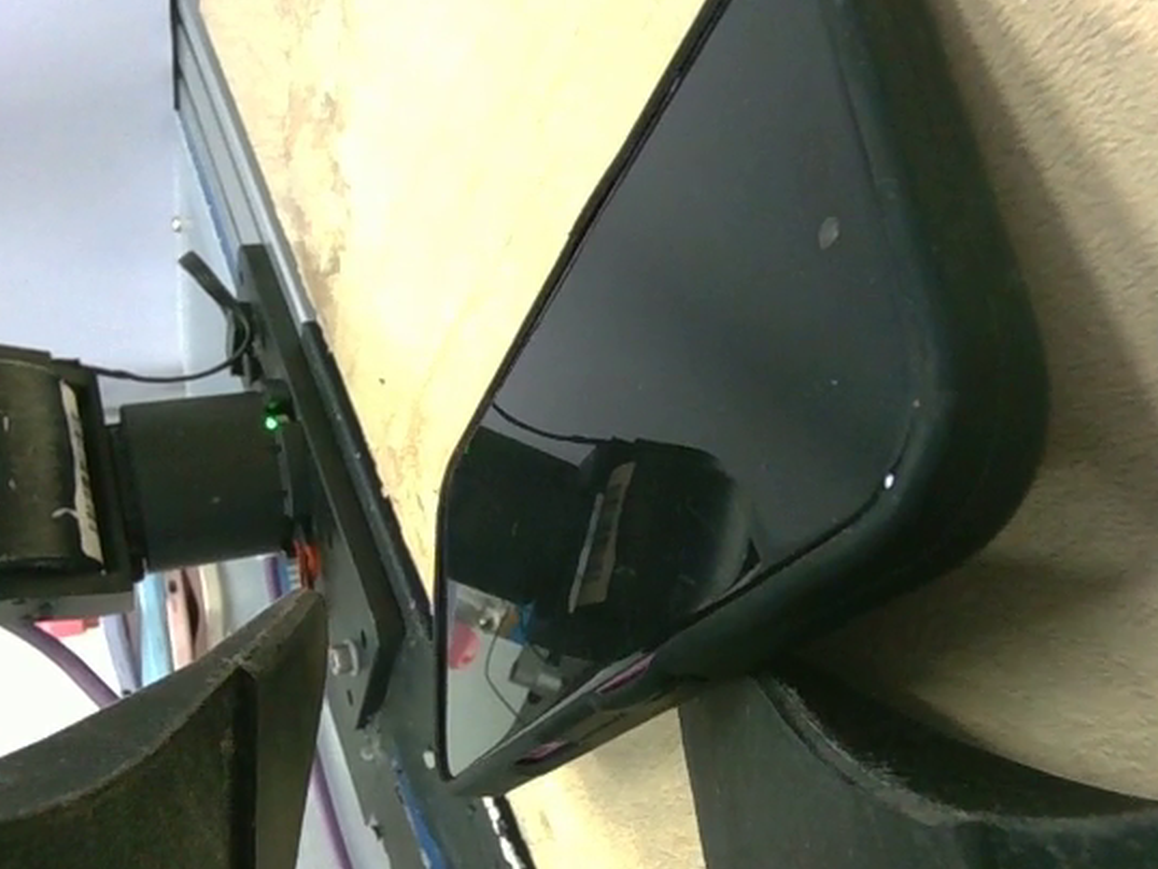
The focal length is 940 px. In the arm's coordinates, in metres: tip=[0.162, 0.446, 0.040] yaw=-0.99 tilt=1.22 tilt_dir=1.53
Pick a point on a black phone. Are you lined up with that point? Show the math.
Black phone: pixel (750, 450)
Where the gripper would land if lowered straight down: (532, 599)
Offset right in the image ≈ 0.049 m
Offset up in the image ≈ 0.036 m
Image right, in the arm's axes = (cos(yaw), sin(yaw)) = (cos(-0.99), sin(-0.99)) = (0.549, -0.836)
Image up, in the arm's axes = (-sin(yaw), cos(yaw)) = (0.836, 0.549)
Move = offset right × image right + offset up × image up = 0.049 × (0.549, -0.836) + 0.036 × (0.836, 0.549) = (0.057, -0.021) m
Goal = tip + move = (0.162, 0.446) + (0.057, -0.021) = (0.219, 0.425) m
Distance to move = √(0.057² + (-0.021)²) = 0.061 m
Lined up (within 0.02 m)? 0.061 ≥ 0.02, so no
